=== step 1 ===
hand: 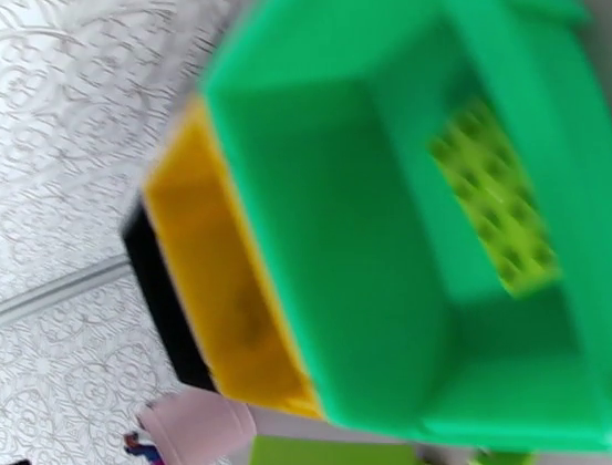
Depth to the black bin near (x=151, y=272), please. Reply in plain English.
36.9 cm, roughly.
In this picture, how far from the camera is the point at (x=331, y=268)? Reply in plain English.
The point at (x=331, y=268) sits about 17.4 cm away.
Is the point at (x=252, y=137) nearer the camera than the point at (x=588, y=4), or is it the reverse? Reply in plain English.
Closer: the point at (x=588, y=4)
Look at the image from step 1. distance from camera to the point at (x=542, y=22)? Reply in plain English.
10.1 cm from the camera.
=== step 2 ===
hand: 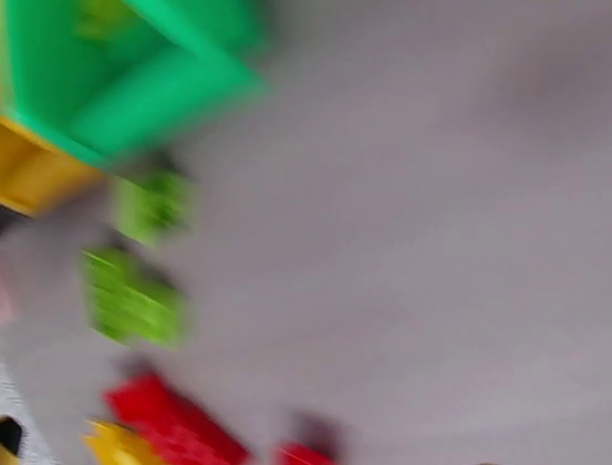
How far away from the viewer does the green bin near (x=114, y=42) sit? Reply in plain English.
I'd estimate 24.2 cm.
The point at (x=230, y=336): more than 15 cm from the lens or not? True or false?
True.
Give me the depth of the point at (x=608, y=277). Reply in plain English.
It's roughly 14.8 cm from the lens.
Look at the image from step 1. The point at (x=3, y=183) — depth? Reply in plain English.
Around 36.5 cm.
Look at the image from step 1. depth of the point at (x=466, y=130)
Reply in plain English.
It's 15.0 cm away.
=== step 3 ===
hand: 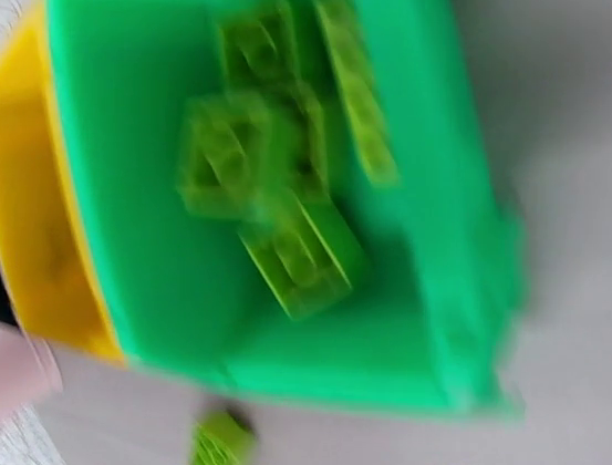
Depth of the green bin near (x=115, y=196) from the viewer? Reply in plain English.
Roughly 14.4 cm from the viewpoint.
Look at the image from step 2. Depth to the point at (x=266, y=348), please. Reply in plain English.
Maybe 25.3 cm.
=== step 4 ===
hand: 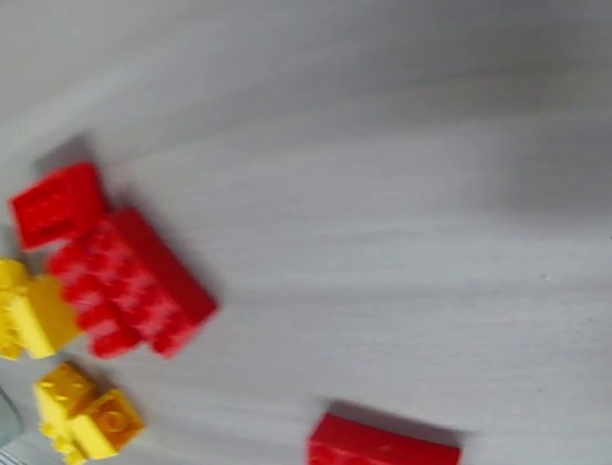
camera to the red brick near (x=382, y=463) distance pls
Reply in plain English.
Estimated at 16.7 cm.
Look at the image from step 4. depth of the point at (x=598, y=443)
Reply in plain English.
14.2 cm.
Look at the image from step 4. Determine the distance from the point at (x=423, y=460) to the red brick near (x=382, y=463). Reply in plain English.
Around 1.7 cm.
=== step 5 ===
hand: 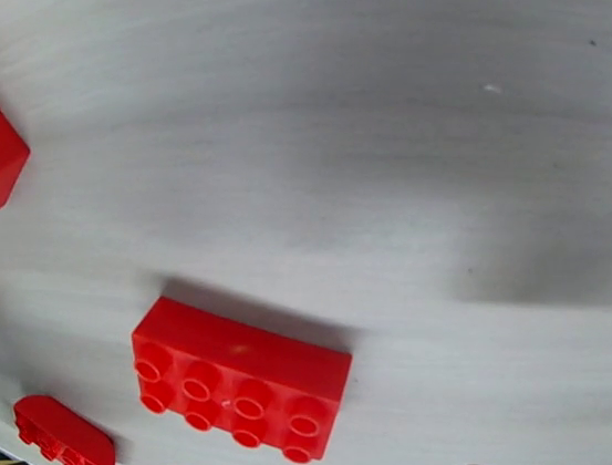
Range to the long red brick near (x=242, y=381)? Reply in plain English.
Roughly 12.3 cm from the viewpoint.
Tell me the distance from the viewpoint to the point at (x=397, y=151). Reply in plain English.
10.1 cm from the camera.
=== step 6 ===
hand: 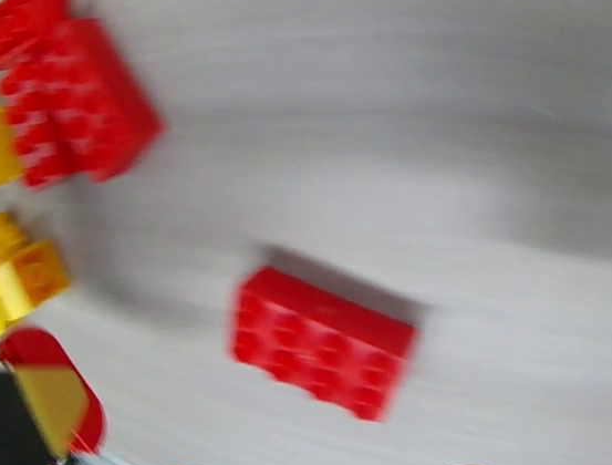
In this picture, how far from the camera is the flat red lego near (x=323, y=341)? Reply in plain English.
Close to 14.9 cm.
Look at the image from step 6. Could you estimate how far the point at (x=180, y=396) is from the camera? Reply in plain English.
The depth is 23.0 cm.
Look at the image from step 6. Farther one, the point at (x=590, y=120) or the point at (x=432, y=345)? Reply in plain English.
The point at (x=432, y=345) is the more distant one.
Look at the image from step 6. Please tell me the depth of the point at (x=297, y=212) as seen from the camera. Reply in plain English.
Somewhere near 16.0 cm.
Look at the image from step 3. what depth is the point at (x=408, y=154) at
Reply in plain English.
The depth is 7.6 cm.
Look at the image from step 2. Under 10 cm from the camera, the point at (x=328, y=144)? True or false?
False.
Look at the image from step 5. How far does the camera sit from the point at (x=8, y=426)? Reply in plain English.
About 25.6 cm.
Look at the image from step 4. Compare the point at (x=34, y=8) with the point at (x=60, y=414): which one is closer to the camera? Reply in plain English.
I'd say the point at (x=34, y=8).
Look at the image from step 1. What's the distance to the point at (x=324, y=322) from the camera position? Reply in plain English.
Roughly 16.7 cm from the viewpoint.
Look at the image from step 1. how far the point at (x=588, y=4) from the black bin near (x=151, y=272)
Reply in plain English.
Roughly 35.1 cm in a straight line.
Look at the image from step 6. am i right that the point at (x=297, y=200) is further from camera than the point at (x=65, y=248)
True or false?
False.
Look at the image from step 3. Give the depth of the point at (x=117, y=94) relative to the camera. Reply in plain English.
It's roughly 14.6 cm from the lens.
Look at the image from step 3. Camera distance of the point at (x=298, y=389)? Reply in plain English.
Approximately 15.5 cm.
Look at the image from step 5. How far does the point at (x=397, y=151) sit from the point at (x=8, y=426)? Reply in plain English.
Somewhere around 32.1 cm.
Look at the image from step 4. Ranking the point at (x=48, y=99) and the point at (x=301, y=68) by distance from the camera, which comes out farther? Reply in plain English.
Probably the point at (x=48, y=99).
